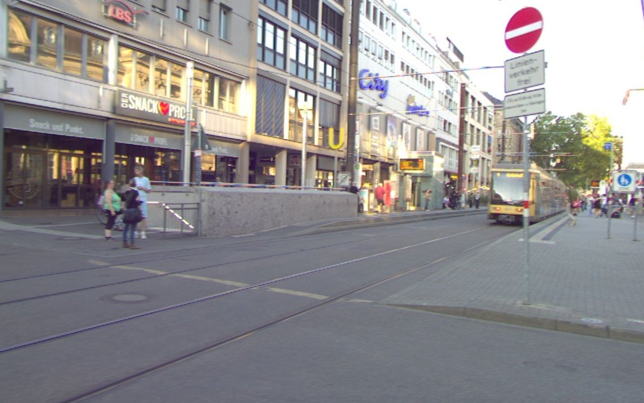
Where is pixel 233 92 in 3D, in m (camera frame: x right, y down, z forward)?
(-5.17, -6.06, 29.94)

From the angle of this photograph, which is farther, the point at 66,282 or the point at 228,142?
the point at 228,142

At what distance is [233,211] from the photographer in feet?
55.0

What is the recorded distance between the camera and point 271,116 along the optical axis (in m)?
32.9

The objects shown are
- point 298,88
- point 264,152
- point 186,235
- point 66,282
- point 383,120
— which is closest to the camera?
point 66,282

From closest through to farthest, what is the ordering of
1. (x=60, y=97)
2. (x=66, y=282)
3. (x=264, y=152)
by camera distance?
(x=66, y=282) → (x=60, y=97) → (x=264, y=152)

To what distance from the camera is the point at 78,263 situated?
29.8 ft

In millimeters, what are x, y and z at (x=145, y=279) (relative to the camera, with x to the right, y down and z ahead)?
(-2745, 1172, 7932)

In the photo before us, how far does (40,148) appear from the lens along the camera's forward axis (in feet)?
72.8

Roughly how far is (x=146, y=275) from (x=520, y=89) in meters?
6.11

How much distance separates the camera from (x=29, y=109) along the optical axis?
58.9 feet

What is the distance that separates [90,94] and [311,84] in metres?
19.7

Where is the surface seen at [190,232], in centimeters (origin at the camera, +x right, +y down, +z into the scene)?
(-380, 87, 1481)

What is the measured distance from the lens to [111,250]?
35.9 feet

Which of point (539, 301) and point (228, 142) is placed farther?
point (228, 142)

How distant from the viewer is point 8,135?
25967 millimetres

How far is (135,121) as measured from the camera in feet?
74.2

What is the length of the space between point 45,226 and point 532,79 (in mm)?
13799

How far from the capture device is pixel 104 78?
20.8m

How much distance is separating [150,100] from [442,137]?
176 ft

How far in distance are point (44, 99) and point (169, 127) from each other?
7124 mm

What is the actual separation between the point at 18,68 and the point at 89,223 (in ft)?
19.7

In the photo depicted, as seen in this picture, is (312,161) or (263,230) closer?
(263,230)
